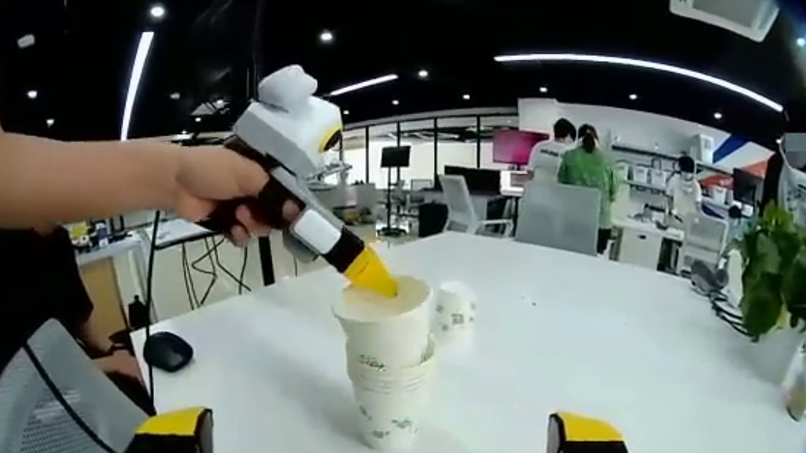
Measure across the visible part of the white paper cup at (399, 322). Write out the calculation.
Physical size ≈ 5.9 cm
Edges: (345, 333), (430, 316)
Size in the image = √((430 − 345)² + (333 − 316)²) = 87 px
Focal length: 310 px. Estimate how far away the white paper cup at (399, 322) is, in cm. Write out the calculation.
Distance = focal length × physical size / size in the image = 310 × 5.9 / 87 = 21.0 cm
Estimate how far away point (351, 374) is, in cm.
22.9
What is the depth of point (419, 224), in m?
4.50
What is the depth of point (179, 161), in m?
0.19
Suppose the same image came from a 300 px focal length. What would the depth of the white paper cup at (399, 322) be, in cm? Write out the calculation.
Distance = focal length × physical size / size in the image = 300 × 5.9 / 87 = 20.3 cm
